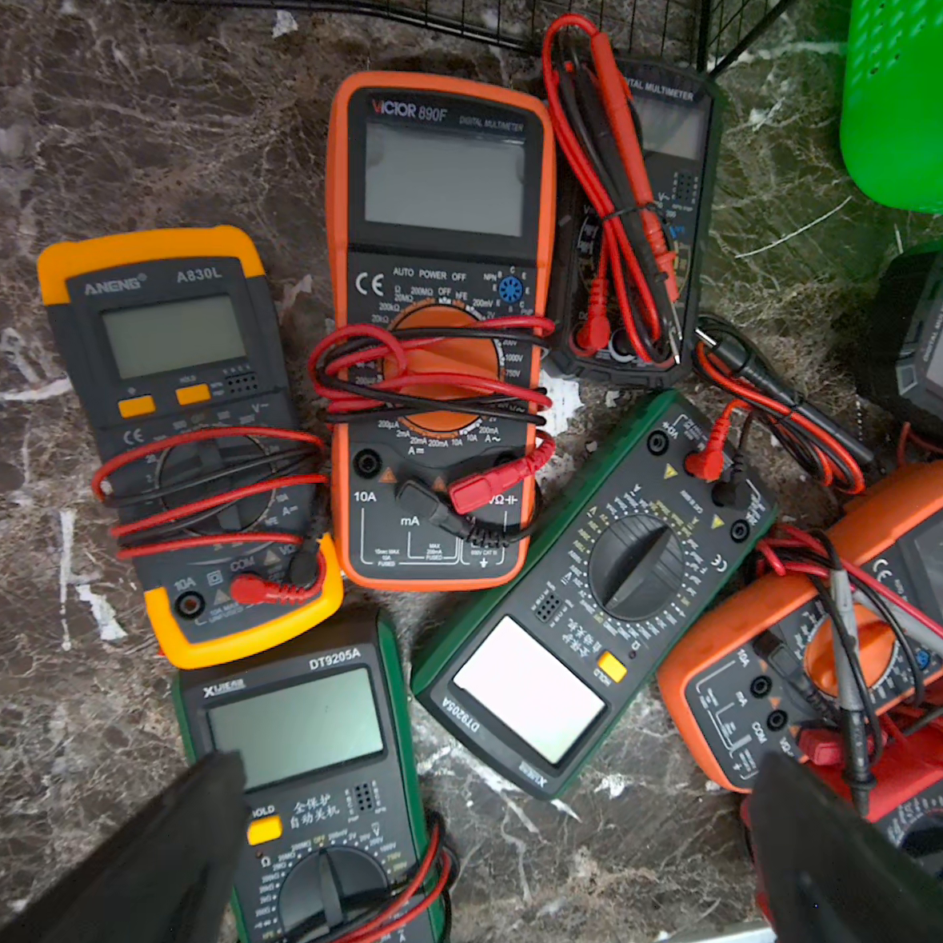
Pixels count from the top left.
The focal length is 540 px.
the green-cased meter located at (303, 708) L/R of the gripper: left
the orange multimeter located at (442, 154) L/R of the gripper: left
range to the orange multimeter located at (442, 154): 188 mm
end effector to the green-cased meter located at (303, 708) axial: 91 mm
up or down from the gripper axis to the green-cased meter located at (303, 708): down
